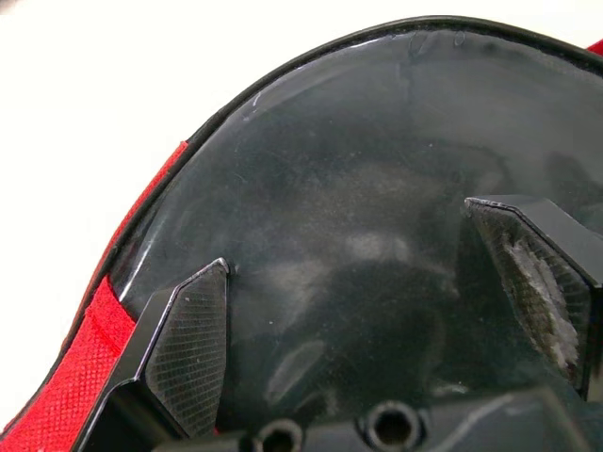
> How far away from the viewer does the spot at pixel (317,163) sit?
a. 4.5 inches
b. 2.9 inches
a
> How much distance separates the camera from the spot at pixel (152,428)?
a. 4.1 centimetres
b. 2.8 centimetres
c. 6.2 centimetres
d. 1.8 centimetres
c
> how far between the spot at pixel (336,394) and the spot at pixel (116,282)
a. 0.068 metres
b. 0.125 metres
a
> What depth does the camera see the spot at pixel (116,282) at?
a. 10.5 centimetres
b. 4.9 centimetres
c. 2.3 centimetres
a
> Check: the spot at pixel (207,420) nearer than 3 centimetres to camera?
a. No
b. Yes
a
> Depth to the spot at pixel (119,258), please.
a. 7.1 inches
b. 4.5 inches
b
